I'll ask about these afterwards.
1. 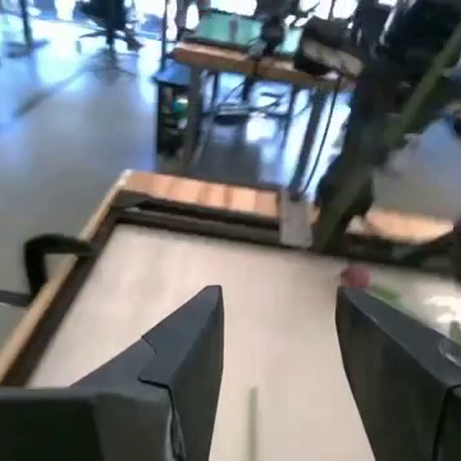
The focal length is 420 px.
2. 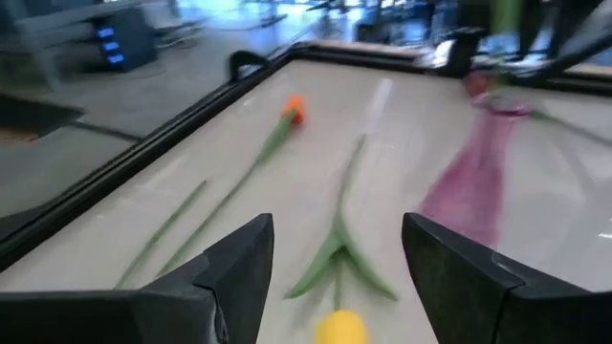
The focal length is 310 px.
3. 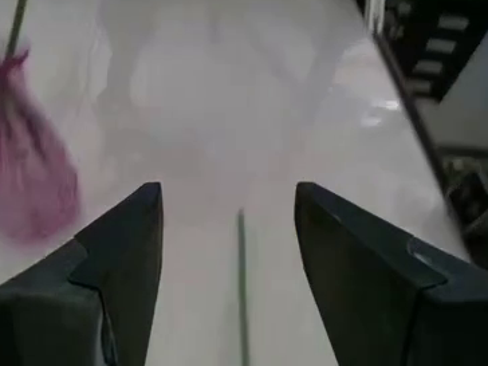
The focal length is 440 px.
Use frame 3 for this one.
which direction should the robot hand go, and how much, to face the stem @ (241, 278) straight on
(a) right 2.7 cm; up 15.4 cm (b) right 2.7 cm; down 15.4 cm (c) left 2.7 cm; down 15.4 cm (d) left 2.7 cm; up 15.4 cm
b

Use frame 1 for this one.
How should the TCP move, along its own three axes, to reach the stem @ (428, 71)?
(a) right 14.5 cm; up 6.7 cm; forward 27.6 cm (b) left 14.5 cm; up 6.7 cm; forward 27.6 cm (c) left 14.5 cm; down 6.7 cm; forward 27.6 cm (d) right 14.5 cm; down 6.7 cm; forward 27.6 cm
a

